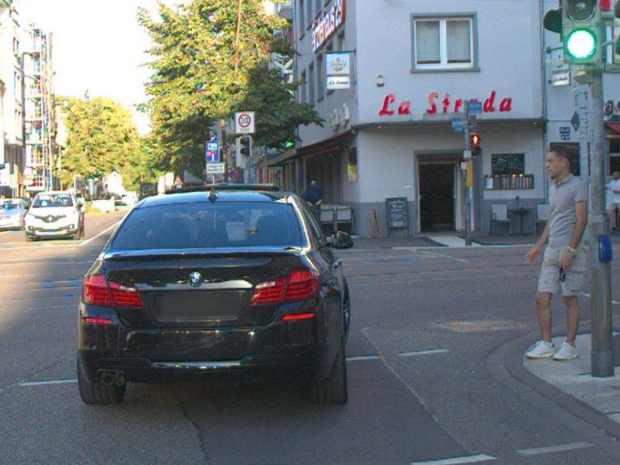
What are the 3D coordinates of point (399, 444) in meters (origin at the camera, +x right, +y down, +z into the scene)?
(0.51, 1.17, 7.66)

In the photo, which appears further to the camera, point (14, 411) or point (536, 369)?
point (536, 369)

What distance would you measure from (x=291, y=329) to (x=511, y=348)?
4450 mm

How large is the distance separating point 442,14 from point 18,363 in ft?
97.9

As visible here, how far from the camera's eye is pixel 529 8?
39.5 metres

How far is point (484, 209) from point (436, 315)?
25.2 meters

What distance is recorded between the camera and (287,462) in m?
7.18

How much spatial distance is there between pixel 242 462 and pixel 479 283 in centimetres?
1164

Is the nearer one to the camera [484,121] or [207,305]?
[207,305]

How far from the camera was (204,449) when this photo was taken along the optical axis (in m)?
7.62

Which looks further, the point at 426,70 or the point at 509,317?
the point at 426,70

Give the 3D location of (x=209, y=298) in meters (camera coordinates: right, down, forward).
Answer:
(-0.63, 0.40, 8.12)

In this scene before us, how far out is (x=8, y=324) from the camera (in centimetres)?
1419

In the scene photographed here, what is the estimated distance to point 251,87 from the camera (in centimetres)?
4173

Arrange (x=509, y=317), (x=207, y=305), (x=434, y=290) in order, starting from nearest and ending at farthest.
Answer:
(x=207, y=305)
(x=509, y=317)
(x=434, y=290)

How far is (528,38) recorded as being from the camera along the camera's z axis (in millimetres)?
39561

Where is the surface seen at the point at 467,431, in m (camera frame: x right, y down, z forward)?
(0.96, 1.16, 8.10)

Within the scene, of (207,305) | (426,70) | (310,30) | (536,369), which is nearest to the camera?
(207,305)

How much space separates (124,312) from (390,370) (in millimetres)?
3342

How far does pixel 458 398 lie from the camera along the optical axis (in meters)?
9.37

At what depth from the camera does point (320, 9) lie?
5027 centimetres

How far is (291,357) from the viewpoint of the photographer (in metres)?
8.08

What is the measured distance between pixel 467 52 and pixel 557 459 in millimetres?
33550
